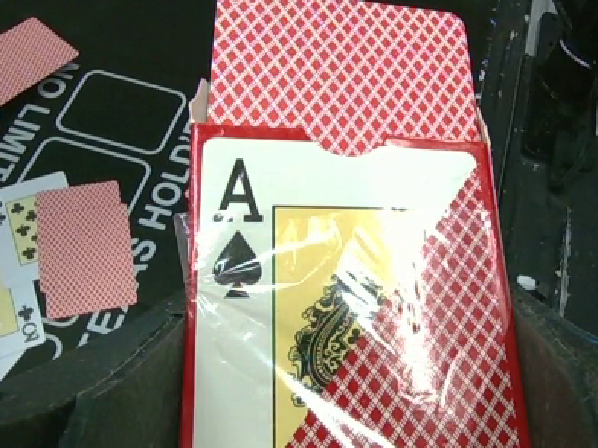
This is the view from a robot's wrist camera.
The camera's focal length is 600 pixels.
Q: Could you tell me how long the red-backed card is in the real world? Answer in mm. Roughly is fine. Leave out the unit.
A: 61
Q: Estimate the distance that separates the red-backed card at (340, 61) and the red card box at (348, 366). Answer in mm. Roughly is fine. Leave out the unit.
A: 69
